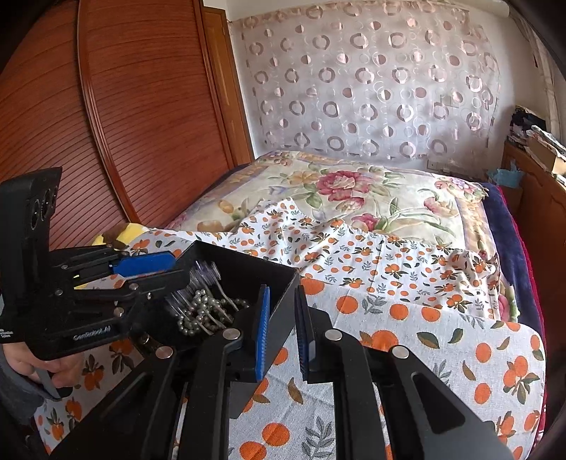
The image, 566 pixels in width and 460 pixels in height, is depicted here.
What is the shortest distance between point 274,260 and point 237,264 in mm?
394

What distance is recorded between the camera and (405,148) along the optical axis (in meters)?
1.519

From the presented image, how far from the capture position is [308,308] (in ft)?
0.321

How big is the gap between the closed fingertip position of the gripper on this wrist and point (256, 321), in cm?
4.2

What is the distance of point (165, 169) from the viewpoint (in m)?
0.874

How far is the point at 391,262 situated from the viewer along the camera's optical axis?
553 millimetres

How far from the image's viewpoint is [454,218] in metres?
0.646

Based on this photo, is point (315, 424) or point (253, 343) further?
point (315, 424)

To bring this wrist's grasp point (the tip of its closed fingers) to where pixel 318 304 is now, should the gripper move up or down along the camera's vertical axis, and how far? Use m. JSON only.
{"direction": "down", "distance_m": 0.028}

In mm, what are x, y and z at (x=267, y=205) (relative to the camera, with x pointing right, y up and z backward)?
(-59, 140, -898)

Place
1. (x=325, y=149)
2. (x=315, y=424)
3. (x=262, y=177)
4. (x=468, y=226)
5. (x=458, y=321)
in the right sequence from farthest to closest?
(x=325, y=149)
(x=262, y=177)
(x=468, y=226)
(x=458, y=321)
(x=315, y=424)

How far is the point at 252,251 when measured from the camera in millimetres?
632

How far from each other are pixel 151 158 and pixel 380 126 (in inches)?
66.07

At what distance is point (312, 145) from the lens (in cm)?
191.9

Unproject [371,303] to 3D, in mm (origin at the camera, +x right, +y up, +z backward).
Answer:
(87, -63, -193)

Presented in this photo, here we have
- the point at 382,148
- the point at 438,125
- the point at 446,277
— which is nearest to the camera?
the point at 446,277

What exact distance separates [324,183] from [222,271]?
2.872ft

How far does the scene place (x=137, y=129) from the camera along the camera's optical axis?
27.10 inches

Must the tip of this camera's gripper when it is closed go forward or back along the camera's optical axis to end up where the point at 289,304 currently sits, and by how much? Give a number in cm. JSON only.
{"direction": "forward", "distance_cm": 3.7}

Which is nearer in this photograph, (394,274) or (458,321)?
(458,321)

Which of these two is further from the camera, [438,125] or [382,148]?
[382,148]

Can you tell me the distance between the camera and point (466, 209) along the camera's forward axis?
2.214ft

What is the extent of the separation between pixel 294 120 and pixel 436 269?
182.5cm

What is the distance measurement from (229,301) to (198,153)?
41.04 inches

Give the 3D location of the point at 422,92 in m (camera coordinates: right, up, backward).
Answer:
(1.095, 1.138, -1.133)

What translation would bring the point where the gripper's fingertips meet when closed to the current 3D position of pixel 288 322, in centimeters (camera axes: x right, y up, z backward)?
(0.5, -3.4, -4.4)

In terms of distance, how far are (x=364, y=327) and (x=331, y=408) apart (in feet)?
0.259
